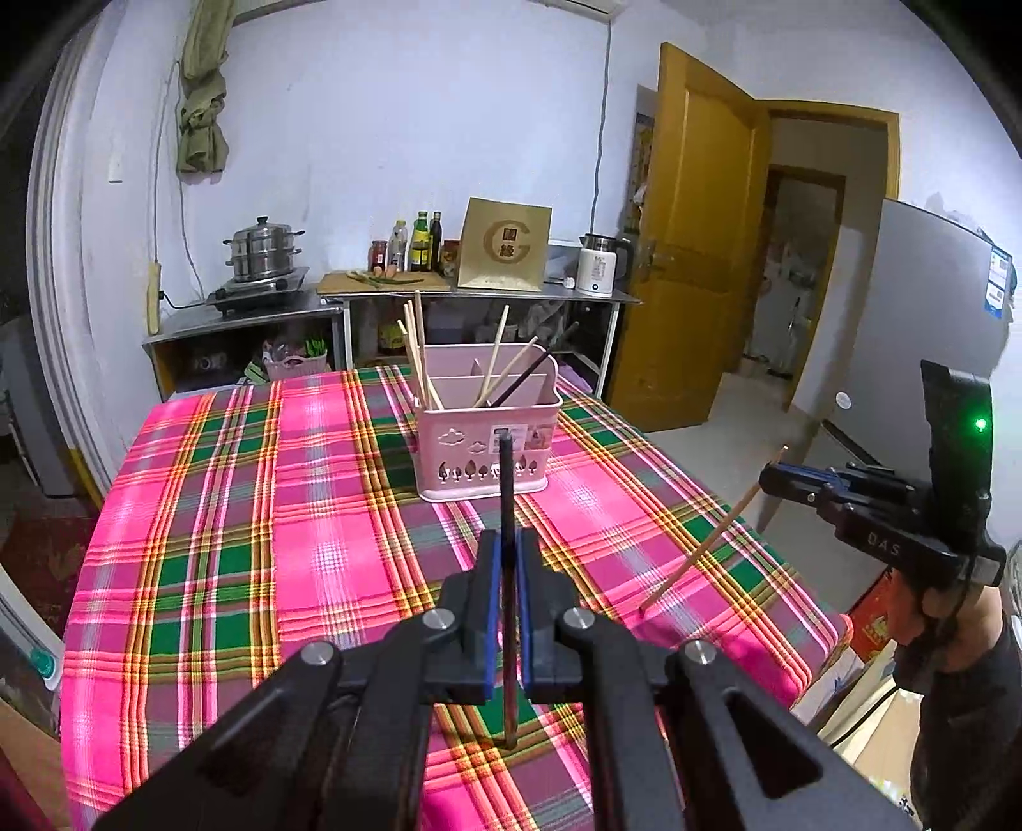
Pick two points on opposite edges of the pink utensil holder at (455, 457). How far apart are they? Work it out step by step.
Physical span ≈ 14.0 cm
Opposite edges: (416, 421), (556, 425)
Apparent span = √((556 − 416)² + (425 − 421)²) = 140 px
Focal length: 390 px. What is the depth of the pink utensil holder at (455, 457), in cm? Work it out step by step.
Distance = focal length × physical span / apparent span = 390 × 14.0 / 140 = 39.0 cm
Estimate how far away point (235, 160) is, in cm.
98.7
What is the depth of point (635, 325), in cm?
158.4
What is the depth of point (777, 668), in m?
0.25
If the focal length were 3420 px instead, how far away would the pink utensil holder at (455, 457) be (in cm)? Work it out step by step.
Distance = focal length × physical span / apparent span = 3420 × 14.0 / 140 = 342.0 cm
